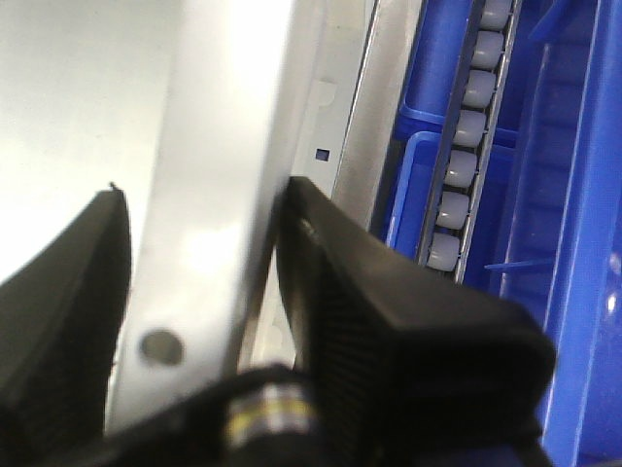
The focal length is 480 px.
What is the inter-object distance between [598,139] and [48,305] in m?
0.21

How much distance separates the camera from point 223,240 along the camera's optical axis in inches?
3.18

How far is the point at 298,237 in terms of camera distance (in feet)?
0.33

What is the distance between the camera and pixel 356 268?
7.6 centimetres

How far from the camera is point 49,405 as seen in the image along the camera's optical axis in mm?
65

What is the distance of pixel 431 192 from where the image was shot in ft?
1.29

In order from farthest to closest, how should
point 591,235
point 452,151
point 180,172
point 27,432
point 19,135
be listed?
point 452,151
point 19,135
point 591,235
point 180,172
point 27,432

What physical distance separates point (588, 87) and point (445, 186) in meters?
0.19

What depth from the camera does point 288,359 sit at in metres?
0.29

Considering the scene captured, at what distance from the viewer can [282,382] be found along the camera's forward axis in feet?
0.20

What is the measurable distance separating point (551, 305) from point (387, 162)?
150mm

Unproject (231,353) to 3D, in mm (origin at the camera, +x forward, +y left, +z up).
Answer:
(79, 13, -23)

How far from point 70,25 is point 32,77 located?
0.130 feet

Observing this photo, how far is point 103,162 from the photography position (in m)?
0.29

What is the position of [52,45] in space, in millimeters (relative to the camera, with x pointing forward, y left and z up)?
(295, 156, 103)

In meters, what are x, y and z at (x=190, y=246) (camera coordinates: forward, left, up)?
(0.079, 0.020, -0.005)

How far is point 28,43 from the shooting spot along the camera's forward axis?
295mm

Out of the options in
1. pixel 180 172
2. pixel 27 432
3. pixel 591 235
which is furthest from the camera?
pixel 591 235

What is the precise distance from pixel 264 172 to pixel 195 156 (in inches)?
0.47

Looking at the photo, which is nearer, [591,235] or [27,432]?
[27,432]

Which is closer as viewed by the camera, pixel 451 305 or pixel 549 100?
pixel 451 305
